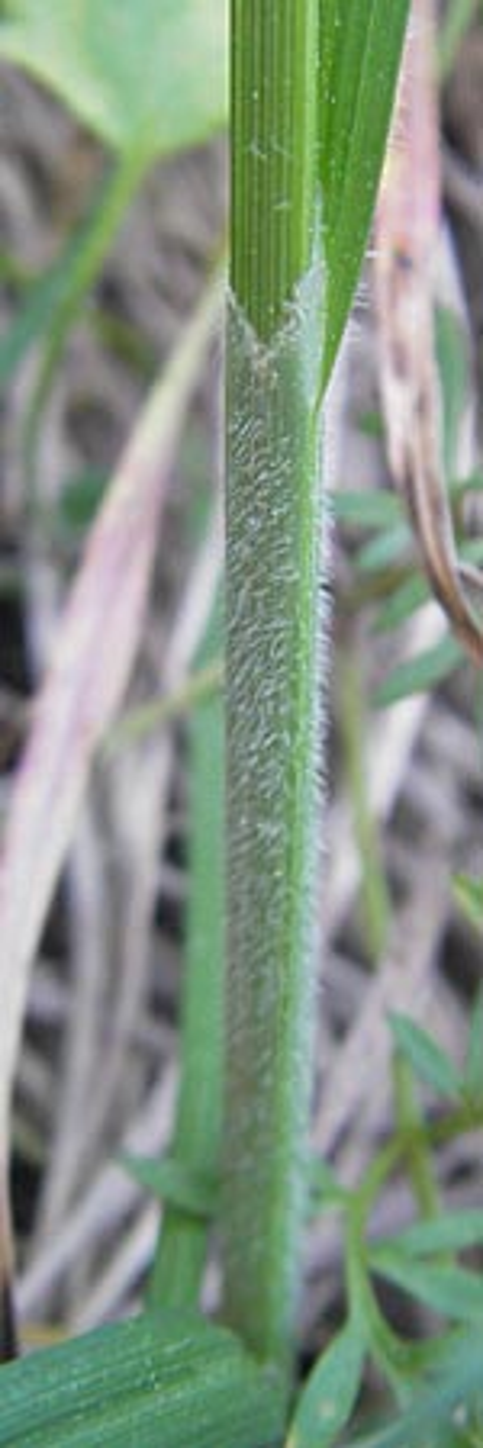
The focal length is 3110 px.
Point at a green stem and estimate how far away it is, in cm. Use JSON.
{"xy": [201, 1008], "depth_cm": 16.6}
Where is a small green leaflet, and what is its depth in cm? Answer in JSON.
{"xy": [426, 1057], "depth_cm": 14.4}
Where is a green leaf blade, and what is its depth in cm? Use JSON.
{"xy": [420, 674], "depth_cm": 15.3}
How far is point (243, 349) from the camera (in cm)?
12.0
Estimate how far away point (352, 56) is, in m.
0.117
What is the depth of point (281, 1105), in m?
0.141
